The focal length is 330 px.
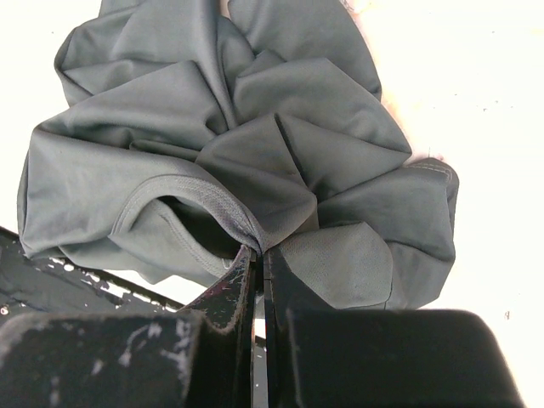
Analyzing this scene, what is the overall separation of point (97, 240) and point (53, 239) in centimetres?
3.0

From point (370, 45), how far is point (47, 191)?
0.261 metres

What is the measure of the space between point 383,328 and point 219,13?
26.2 cm

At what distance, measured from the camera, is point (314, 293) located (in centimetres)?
9.1

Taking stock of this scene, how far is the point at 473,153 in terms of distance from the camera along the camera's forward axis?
0.225 metres

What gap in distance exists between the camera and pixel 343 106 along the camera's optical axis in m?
0.214

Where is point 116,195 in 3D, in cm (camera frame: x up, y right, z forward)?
(0.8, -10.0, 21.4)

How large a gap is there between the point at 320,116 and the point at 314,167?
33 millimetres

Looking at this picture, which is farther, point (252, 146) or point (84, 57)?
point (84, 57)

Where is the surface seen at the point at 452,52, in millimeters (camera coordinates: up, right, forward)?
(105, 123, 224)

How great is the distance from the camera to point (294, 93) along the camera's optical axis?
0.218 m

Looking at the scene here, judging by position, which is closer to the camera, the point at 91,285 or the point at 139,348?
the point at 139,348

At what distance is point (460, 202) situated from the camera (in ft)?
0.754

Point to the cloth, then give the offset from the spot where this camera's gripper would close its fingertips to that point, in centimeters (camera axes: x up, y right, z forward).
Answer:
(280,127), offset (7.0, 0.9, 6.0)

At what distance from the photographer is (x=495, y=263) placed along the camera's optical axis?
227mm

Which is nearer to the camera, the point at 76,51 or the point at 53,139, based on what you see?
the point at 53,139

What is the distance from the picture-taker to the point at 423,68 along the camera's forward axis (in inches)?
9.04

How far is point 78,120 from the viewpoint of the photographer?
9.30 inches
